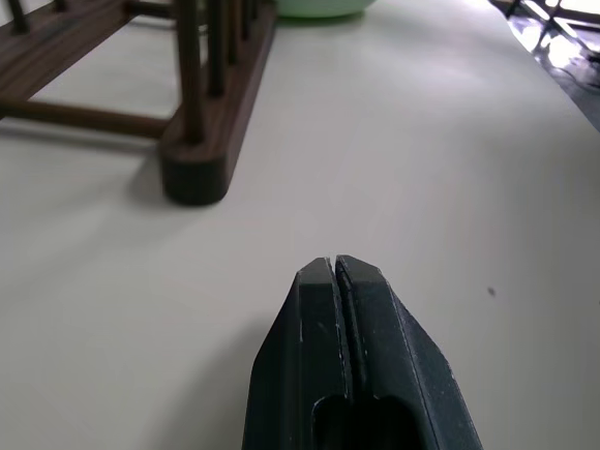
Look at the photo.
### The spot at x=22, y=8: less than 40 centimeters from camera? Return a boolean.
True

### Which is at less depth: the spot at x=85, y=23 or the spot at x=378, y=345?
spot at x=378, y=345

### Which is further into the scene, the spot at x=37, y=139 or the spot at x=175, y=180?
spot at x=37, y=139

### Which object lies further away from the lens, the spot at x=343, y=312 or the spot at x=179, y=208?
spot at x=179, y=208

### So how far is the spot at x=378, y=345 from the spot at x=343, y=312? [centimetres] A rough figure will do. Digits only.
1

